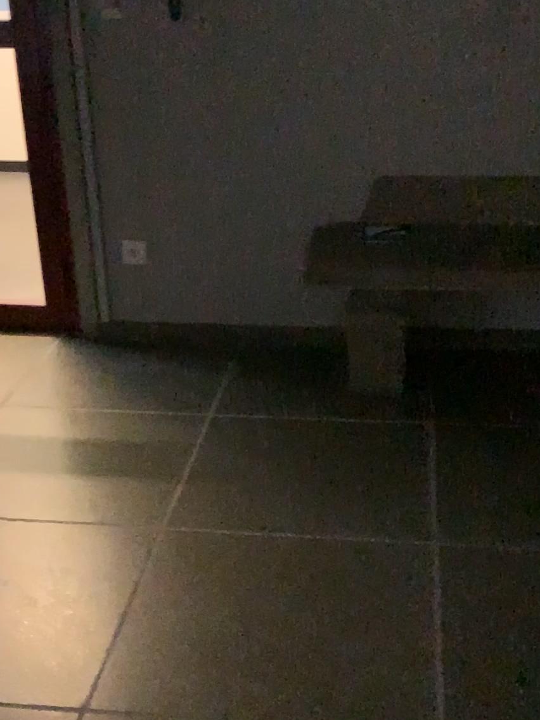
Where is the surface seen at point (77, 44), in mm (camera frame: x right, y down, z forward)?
(-638, -1044, 3417)

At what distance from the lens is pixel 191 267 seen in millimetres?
3669

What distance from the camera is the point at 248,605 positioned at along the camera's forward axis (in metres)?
2.25

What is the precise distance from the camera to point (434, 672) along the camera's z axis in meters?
2.02

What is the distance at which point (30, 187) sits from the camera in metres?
3.68

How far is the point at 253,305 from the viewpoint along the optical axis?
145 inches

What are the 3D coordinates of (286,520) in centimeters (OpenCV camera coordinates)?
(4, 41, 257)

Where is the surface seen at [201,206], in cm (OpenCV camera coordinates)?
(-24, -54, 358)

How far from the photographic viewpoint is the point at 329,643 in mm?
2115

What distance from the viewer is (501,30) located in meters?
3.23

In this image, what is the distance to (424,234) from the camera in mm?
3225

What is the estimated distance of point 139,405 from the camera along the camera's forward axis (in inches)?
127

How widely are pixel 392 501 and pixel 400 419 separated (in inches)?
19.0

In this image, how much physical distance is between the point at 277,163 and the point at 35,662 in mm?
1991

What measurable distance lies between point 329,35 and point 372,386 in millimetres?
1130
